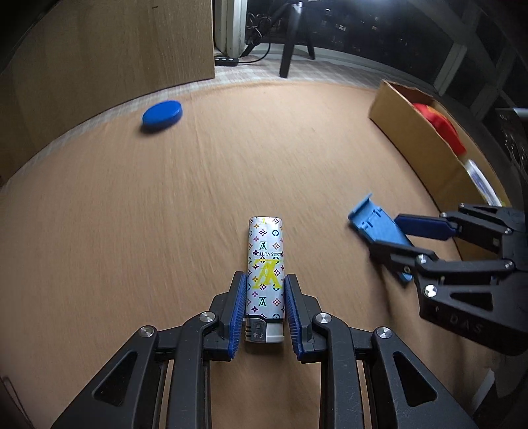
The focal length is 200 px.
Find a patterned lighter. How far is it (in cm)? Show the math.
Position in the image: (264, 291)
Opposite edges: (247, 279), (283, 280)
Size in pixels = √((283 − 247)² + (280 − 279)²) = 36 px
Physical size ≈ 2.1 cm
Depth = focal length × physical size / size in pixels = 200 × 2.1 / 36 = 11.7 cm
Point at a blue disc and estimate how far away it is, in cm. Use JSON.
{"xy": [164, 114], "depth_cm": 18.3}
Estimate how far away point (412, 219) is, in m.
0.14
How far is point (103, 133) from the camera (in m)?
0.18
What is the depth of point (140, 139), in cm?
18.0
